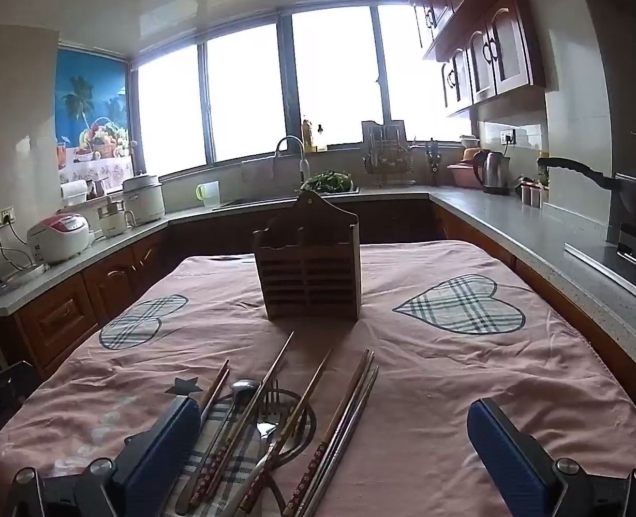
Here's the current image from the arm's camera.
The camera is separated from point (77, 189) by 153.2 cm.
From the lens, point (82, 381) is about 34.9 cm away.
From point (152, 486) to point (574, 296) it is 52.8 cm.
